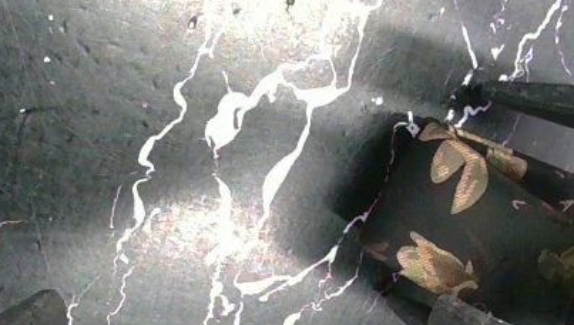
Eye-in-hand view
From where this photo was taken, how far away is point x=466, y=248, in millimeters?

206 mm

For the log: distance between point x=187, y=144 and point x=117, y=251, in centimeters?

4.5 cm

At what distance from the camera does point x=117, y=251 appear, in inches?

8.3 in

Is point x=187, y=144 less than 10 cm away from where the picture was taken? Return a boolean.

false

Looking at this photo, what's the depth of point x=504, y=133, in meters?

0.255 m

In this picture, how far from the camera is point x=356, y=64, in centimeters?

22.7 cm

